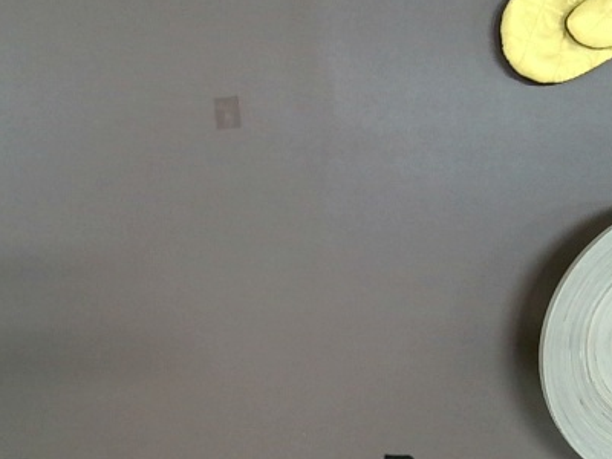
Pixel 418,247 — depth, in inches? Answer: 23.7 in, roughly.
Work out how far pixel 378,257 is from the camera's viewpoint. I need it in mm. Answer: 598 mm, roughly.
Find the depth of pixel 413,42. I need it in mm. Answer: It's 582 mm away.
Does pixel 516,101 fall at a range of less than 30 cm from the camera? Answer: No
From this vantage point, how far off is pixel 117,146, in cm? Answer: Looks like 55.4 cm.
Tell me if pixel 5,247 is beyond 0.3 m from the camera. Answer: Yes
